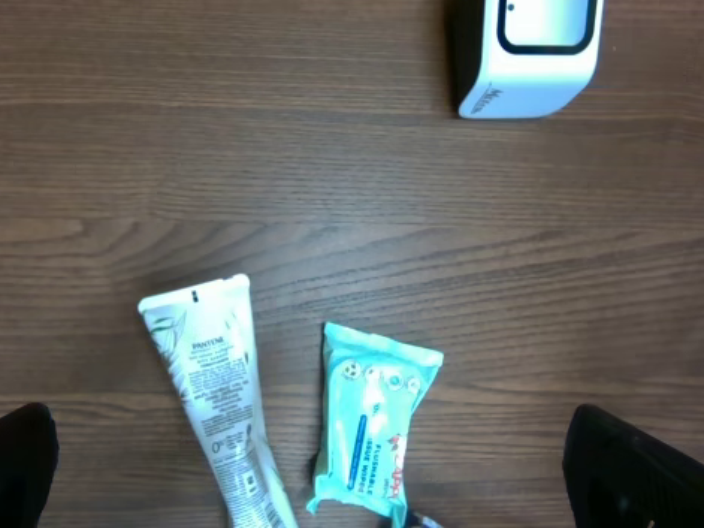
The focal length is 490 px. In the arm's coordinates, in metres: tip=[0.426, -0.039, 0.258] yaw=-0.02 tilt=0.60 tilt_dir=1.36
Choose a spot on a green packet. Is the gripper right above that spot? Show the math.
Green packet: pixel (381, 370)
Spot straight below the gripper: (251, 355)
Gap right in the picture ~ 0.092 m
Gap up in the picture ~ -0.010 m
Picture right, in the arm's axes = (cos(yaw), sin(yaw)) = (cos(-0.02), sin(-0.02)) = (1.000, -0.020)
Picture up, in the arm's axes = (-sin(yaw), cos(yaw)) = (0.020, 1.000)
Move = gap right * picture right + gap up * picture up = 0.092 * (1.000, -0.020) + (-0.010) * (0.020, 1.000) = (0.092, -0.012) m
New position = tip + move = (0.426, -0.039) + (0.092, -0.012) = (0.518, -0.051) m
Distance to move = sqrt(0.092**2 + (-0.012)**2) = 0.093 m
Lined up (within 0.02 m)? 0.093 >= 0.02, so no
